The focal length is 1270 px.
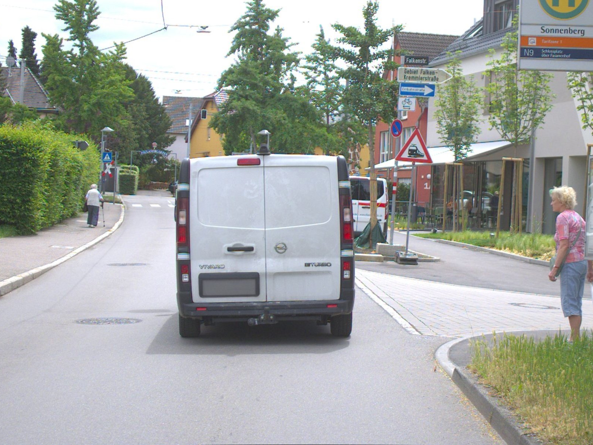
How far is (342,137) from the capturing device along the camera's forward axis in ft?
251

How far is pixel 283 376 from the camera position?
11.0m

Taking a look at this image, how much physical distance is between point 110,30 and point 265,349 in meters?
65.4

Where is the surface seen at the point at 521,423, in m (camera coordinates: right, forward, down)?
(1.43, 8.09, 1.27)

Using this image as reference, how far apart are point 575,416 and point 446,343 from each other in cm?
598

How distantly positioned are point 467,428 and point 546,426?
0.93 meters

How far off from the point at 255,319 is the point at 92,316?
4.56 meters

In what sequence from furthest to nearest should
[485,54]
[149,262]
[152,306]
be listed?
[485,54], [149,262], [152,306]

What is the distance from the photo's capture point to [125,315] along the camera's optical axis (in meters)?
16.7

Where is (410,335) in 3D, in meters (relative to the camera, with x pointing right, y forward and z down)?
(1.28, 14.24, 1.25)

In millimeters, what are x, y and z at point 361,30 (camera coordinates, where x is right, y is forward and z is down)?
(1612, 31401, -4706)

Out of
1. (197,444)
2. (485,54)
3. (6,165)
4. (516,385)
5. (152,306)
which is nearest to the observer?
(197,444)

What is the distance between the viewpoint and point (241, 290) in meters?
12.5

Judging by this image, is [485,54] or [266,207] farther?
[485,54]

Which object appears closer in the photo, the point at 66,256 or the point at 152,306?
the point at 152,306

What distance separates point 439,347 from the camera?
43.1 ft

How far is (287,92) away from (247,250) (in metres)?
65.5

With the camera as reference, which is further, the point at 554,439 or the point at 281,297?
the point at 281,297

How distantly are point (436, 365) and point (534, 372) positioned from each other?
2.40 meters

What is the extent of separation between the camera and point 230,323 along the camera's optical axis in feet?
41.0

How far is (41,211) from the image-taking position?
33.2m

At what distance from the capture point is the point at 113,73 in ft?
252

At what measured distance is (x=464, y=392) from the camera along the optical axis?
10.1 meters
